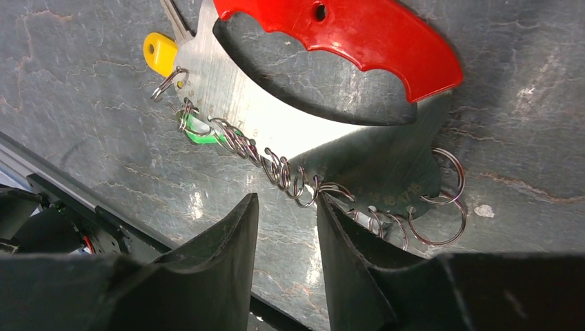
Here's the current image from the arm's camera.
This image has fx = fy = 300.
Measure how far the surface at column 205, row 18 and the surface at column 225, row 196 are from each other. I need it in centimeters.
Estimated: 11.5 centimetres.

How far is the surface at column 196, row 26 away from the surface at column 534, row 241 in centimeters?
Close to 18.7 centimetres.

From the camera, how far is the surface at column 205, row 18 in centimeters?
Close to 14.6 centimetres.

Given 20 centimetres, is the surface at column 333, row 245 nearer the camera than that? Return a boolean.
True

